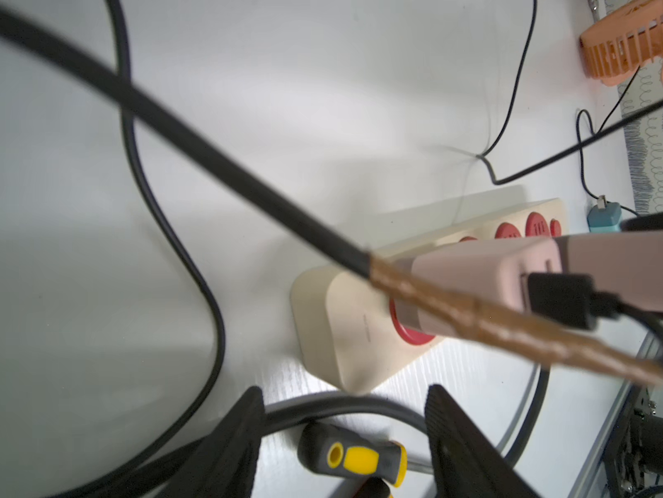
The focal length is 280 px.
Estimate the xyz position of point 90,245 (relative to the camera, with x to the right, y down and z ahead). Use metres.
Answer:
(-0.072, -0.001, 0.088)

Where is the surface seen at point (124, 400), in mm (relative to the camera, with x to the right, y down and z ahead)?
(-63, 44, 90)

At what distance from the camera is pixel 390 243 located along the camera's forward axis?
150 mm

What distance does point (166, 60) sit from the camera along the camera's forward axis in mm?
100

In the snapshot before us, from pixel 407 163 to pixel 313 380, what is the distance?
4.73 inches

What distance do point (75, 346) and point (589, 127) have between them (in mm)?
545

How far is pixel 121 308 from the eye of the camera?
0.091 metres

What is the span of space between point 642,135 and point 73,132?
2.503 feet

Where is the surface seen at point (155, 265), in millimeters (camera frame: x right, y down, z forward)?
(-58, 5, 96)

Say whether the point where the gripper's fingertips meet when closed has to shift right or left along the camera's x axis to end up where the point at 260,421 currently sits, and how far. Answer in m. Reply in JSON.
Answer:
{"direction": "left", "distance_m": 0.029}

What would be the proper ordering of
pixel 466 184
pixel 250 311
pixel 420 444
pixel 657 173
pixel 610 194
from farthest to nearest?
pixel 657 173 → pixel 610 194 → pixel 466 184 → pixel 420 444 → pixel 250 311

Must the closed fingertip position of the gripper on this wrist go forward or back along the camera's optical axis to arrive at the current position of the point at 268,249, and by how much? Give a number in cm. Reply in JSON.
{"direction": "forward", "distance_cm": 2.0}

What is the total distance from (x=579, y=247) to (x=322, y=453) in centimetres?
12.8

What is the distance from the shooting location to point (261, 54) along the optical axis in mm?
118

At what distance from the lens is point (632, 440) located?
32.4 cm

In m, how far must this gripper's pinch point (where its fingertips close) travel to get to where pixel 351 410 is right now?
0.038

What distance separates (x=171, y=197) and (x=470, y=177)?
0.187 metres

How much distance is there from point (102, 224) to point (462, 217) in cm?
18.9

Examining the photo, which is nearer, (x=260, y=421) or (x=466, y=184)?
(x=260, y=421)

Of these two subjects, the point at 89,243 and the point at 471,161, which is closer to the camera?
the point at 89,243

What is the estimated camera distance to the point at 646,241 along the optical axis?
0.094 metres

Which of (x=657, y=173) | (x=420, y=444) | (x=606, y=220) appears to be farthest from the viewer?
(x=657, y=173)

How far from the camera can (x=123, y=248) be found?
9.1cm

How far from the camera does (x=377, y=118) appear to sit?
0.151 metres

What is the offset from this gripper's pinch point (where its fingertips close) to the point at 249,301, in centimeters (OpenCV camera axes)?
(-3.7, -3.0, 1.5)

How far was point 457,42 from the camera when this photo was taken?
0.199m

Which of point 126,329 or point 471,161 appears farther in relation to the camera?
point 471,161
